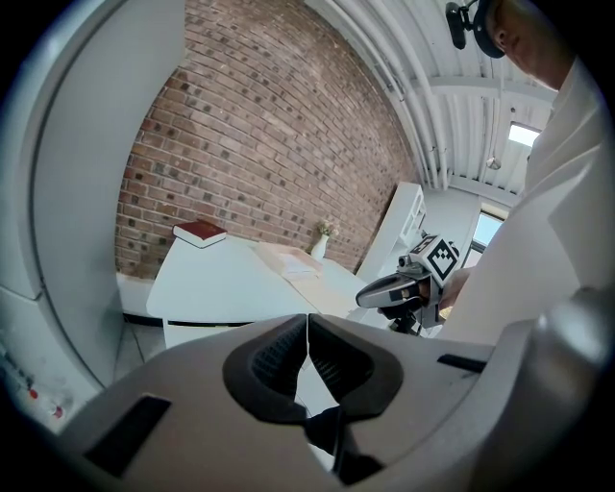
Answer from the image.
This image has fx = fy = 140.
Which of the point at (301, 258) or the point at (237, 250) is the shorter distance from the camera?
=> point at (237, 250)
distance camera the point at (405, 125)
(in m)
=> 1.382
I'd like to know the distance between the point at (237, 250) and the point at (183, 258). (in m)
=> 0.293
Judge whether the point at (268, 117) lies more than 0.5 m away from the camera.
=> Yes.
